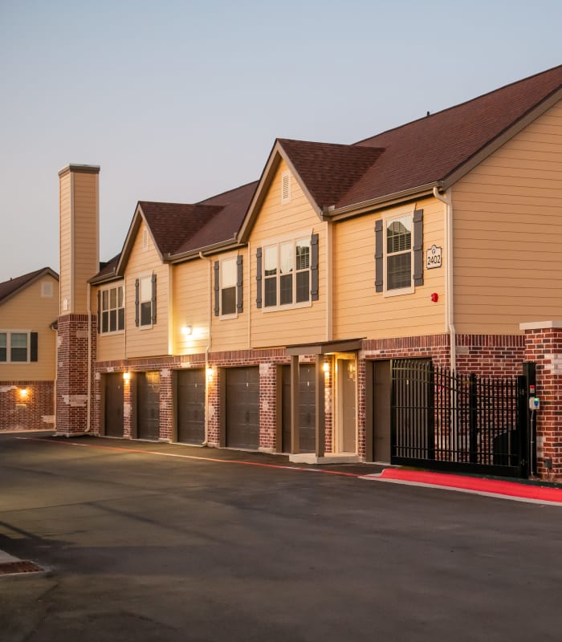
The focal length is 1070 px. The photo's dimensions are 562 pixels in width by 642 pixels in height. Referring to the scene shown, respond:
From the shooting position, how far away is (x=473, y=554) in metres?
11.9

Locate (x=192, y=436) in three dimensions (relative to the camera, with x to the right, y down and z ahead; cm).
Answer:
(-285, 373, 3441)

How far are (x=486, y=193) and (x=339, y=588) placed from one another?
14.4m

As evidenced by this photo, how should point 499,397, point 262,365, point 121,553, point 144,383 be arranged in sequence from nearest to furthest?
1. point 121,553
2. point 499,397
3. point 262,365
4. point 144,383

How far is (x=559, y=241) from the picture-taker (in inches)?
928

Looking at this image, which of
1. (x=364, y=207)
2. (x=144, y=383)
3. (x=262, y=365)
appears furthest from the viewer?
(x=144, y=383)

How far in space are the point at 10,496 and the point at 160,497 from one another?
2801mm

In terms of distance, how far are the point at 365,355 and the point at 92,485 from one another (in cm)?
757

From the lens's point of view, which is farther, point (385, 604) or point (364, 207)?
point (364, 207)

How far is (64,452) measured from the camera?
31844mm

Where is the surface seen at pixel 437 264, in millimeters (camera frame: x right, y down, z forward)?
(3299, -1190, 22516)

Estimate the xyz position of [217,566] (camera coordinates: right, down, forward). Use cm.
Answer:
(-67, 258, 1128)

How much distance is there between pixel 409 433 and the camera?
22859 millimetres

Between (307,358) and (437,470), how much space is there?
23.1ft

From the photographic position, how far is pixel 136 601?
9.48 m

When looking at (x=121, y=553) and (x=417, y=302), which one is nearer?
(x=121, y=553)

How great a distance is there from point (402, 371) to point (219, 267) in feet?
33.1

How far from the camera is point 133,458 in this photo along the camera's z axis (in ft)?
91.9

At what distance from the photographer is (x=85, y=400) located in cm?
4291

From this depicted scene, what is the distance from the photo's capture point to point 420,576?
10539 millimetres

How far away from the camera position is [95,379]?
4262 centimetres

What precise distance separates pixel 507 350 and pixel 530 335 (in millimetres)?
3376

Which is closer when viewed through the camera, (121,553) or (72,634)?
(72,634)
